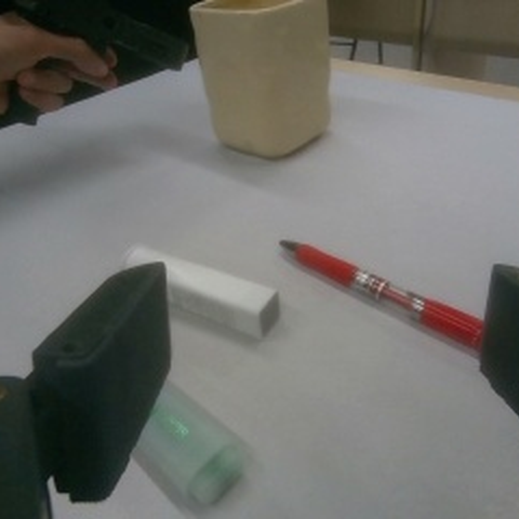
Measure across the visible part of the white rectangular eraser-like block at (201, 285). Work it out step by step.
True size: about 2.8 cm
Opposite edges: (192, 315), (208, 266)
Size in the image = sqrt((208 - 192)^2 + (315 - 266)^2) = 52 px
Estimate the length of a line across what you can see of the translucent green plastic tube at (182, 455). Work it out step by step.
True size: about 3.3 cm
Opposite edges: (158, 485), (214, 417)
Size in the image = sqrt((214 - 158)^2 + (485 - 417)^2) = 88 px
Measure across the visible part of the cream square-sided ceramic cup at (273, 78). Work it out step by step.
True size: about 9.9 cm
Opposite edges: (204, 78), (329, 78)
Size in the image = 329 - 204 = 125 px
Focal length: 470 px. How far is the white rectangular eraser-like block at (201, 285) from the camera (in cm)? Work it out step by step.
Depth = focal length * true size / size in the image = 470 * 2.8 / 52 = 25.3 cm
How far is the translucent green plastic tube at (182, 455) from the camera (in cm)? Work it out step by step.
Depth = focal length * true size / size in the image = 470 * 3.3 / 88 = 17.6 cm
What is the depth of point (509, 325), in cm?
8.5
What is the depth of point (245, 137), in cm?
38.1
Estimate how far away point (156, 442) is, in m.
0.18
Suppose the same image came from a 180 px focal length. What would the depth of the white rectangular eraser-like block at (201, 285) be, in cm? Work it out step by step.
Depth = focal length * true size / size in the image = 180 * 2.8 / 52 = 9.7 cm
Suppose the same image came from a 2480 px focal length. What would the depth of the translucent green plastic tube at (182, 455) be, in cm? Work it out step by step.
Depth = focal length * true size / size in the image = 2480 * 3.3 / 88 = 93.0 cm
